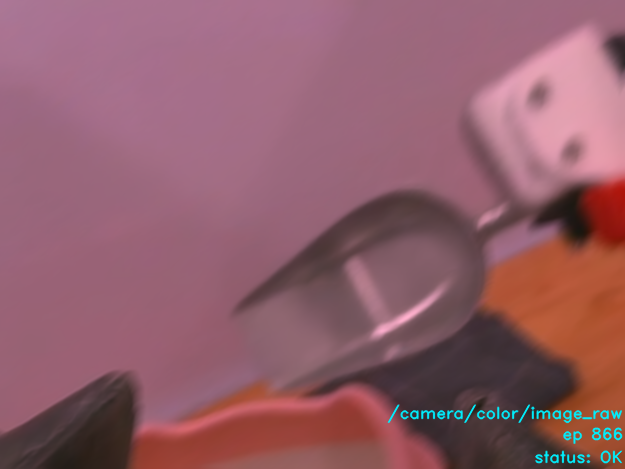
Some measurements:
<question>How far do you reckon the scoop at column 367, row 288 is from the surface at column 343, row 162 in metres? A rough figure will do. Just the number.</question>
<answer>0.43</answer>
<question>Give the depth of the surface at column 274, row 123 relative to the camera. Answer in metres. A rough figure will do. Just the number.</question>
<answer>0.77</answer>
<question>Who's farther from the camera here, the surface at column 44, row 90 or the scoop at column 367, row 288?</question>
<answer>surface at column 44, row 90</answer>
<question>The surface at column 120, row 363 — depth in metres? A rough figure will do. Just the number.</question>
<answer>0.79</answer>
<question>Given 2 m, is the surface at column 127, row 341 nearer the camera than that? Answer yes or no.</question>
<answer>yes</answer>
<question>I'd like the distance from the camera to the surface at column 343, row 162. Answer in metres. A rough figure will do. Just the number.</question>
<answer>0.81</answer>
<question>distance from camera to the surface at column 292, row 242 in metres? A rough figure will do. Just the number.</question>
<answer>0.82</answer>
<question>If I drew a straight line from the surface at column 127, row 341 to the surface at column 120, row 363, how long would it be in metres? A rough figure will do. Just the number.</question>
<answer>0.03</answer>
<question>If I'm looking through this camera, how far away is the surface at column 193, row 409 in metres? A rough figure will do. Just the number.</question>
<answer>0.83</answer>
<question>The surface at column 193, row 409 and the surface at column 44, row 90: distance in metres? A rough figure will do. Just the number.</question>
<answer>0.39</answer>
